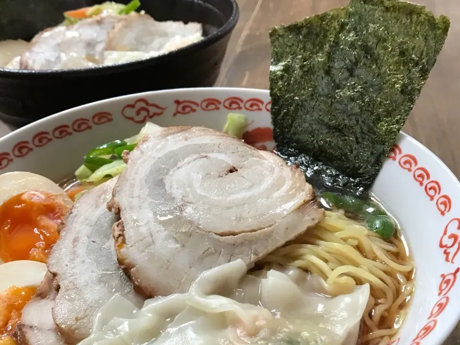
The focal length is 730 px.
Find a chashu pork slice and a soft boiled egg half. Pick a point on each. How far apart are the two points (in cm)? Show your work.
Chashu pork slice: pixel (202, 206), depth ≈ 27.4 cm
Soft boiled egg half: pixel (4, 310), depth ≈ 27.1 cm
Difference in the image plane ≈ 8.3 cm
Depth difference = 27.4 − 27.1 = 0.3 cm
Total distance = √(difference in the image plane² + depth difference²) = √(8.3² + 0.3²) = 8.3 cm
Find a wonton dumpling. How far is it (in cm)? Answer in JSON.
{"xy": [221, 344], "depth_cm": 23.8}
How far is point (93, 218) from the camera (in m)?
0.287
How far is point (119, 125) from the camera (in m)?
0.341
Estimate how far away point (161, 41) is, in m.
0.397
